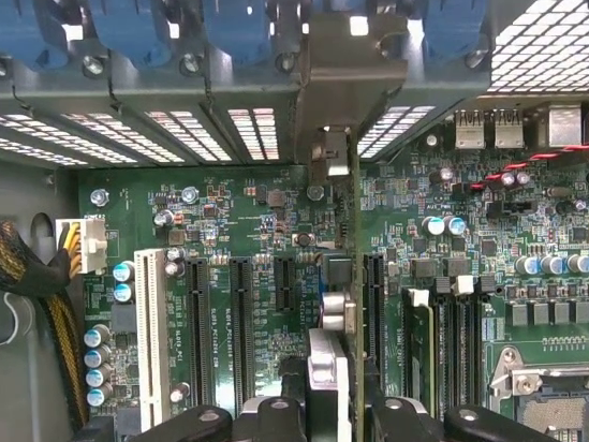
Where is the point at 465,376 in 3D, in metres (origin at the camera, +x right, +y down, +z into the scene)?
(0.082, 0.075, 0.198)

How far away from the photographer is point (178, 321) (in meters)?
0.198

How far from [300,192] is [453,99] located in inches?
4.20

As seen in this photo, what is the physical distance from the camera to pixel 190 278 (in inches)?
7.64

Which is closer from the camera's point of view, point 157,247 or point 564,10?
point 564,10

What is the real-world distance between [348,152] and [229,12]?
0.188 ft

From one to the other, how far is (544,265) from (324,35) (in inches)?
6.77

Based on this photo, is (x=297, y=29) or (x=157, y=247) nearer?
(x=297, y=29)

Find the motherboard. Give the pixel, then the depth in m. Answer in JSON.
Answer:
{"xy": [243, 232], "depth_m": 0.200}

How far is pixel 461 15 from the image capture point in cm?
7.9

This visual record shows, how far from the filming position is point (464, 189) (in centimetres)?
19.8

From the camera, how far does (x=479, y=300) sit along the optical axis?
19.0cm

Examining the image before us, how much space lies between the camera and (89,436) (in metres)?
0.183

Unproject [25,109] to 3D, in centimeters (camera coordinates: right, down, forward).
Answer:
(-6.3, -2.6, 10.0)

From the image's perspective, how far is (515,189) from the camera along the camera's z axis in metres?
0.199

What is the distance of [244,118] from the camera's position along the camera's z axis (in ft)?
0.380

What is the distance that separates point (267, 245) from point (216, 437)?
112mm

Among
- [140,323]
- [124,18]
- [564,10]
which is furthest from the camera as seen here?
[140,323]

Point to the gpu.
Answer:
(353, 294)
